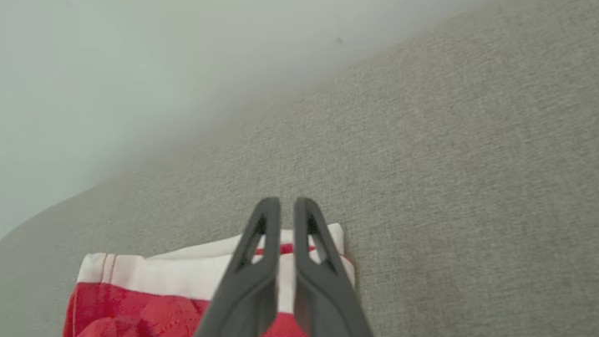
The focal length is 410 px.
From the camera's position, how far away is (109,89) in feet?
1.88

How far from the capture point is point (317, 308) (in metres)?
0.07

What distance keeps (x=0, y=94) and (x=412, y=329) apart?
655mm

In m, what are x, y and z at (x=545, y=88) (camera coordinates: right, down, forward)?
(0.126, -0.041, 0.211)

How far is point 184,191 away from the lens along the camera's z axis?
13.45 inches

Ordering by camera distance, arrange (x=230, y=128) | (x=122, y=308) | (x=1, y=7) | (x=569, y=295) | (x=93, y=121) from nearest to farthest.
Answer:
(x=569, y=295) → (x=122, y=308) → (x=230, y=128) → (x=1, y=7) → (x=93, y=121)

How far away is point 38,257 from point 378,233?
16.49 inches

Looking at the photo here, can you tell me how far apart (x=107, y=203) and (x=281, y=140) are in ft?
0.74

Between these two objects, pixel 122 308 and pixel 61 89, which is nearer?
pixel 122 308

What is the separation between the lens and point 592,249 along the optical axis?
16.3 centimetres

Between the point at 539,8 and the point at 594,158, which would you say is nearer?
the point at 594,158

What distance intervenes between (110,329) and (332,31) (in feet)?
1.33

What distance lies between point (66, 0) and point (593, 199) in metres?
0.52

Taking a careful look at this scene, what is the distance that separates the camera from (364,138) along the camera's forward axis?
258 millimetres

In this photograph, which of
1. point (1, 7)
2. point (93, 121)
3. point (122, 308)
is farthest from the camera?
point (93, 121)

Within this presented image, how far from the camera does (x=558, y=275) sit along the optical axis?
0.16 meters

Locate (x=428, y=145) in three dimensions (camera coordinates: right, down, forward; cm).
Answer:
(7.1, -1.2, 22.9)

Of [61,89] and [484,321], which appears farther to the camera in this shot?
[61,89]

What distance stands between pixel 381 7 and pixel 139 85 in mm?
338

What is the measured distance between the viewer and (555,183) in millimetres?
183

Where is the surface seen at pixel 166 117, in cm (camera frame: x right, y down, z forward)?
(-20.0, -7.6, 61.7)

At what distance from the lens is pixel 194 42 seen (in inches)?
19.85

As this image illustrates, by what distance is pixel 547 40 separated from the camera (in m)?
0.23
